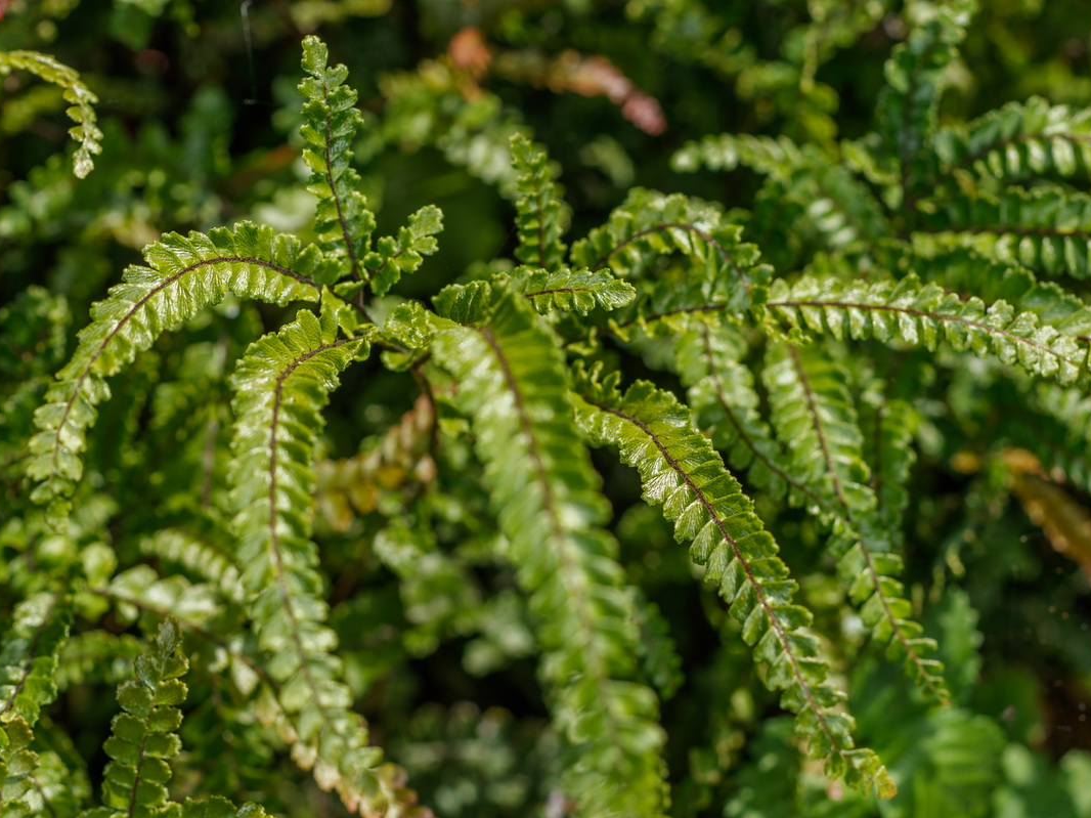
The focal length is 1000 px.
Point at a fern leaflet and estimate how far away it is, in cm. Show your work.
Location: (731, 561)
Edges: (613, 377), (886, 798)
Size in pixels = √((886 - 613)² + (798 - 377)²) = 502 px
Real size ≈ 11.5 cm
Depth = focal length · real size / size in pixels = 1000 · 11.5 / 502 = 22.9 cm
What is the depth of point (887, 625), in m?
0.253
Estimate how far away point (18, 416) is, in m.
0.308
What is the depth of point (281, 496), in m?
0.208
